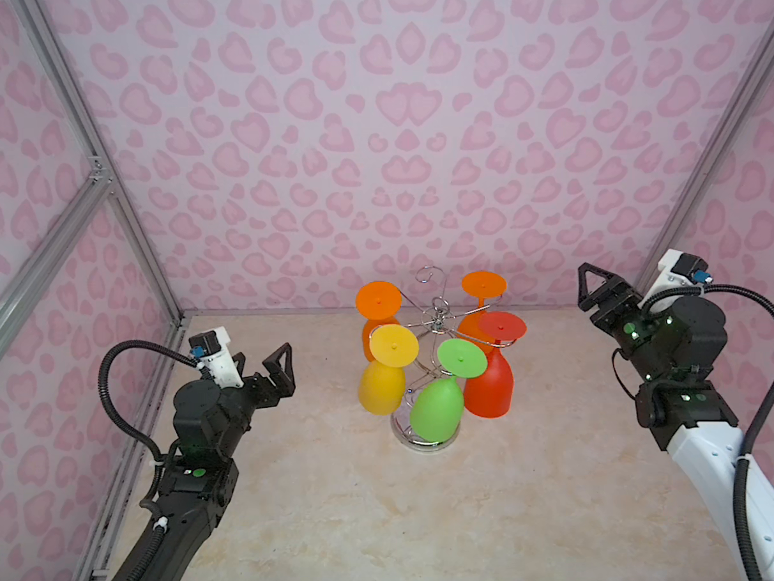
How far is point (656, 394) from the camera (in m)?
0.57
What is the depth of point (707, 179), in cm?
95.7
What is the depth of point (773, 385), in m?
0.57
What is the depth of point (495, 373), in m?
0.78
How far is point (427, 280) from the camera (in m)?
0.83
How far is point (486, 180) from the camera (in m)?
0.99
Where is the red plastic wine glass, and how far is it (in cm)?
(493, 392), 81.5 cm
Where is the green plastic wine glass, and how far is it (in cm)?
(461, 360), 70.1 cm
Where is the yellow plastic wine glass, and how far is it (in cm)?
(384, 376), 79.7 cm
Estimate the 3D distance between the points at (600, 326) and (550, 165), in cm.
45.8
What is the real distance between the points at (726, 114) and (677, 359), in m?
0.62
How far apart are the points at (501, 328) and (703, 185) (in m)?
0.60
